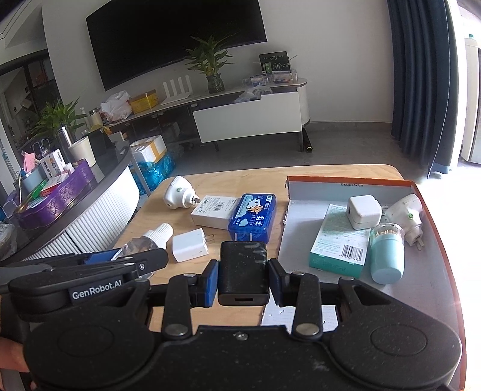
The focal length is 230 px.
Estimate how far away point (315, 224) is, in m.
0.34
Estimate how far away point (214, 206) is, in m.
0.39
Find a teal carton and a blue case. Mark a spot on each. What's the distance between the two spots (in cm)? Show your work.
Teal carton: at (339, 249), depth ≈ 25.4 cm
Blue case: at (252, 217), depth ≈ 33.3 cm
Gap across the image ≈ 10.9 cm
Depth gap = 33.3 - 25.4 = 7.9 cm
Distance = √(gap across the image² + depth gap²) = √(10.9² + 7.9²) = 13.5 cm
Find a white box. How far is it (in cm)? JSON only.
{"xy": [214, 210], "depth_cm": 37.5}
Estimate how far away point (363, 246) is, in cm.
24.8
